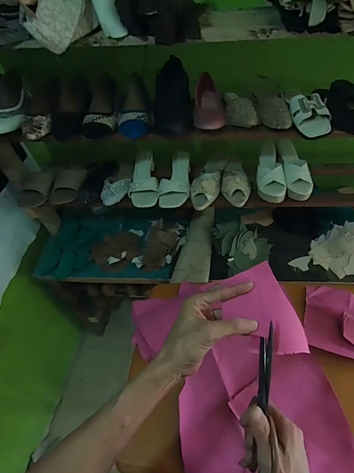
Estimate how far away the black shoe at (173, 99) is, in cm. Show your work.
Edge pixels: (173, 55), (173, 135)
Physical size parallel to the image plane ≈ 20.4 cm
Apparent size = 135 - 55 = 80 px
Focal length ≈ 310 px
Depth = focal length * physical size / apparent size = 310 * 20.4 / 80 = 79.0 cm
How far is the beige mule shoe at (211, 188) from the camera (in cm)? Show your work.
Edge pixels: (213, 158), (199, 211)
Physical size parallel to the image plane ≈ 17.3 cm
Apparent size = sqrt((213 - 199)^2 + (211 - 158)^2) = 55 px
Depth = focal length * physical size / apparent size = 310 * 17.3 / 55 = 97.5 cm
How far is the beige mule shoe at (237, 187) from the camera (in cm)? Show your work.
Edge pixels: (235, 161), (235, 207)
Physical size parallel to the image plane ≈ 14.8 cm
Apparent size = 207 - 161 = 46 px
Depth = focal length * physical size / apparent size = 310 * 14.8 / 46 = 99.7 cm
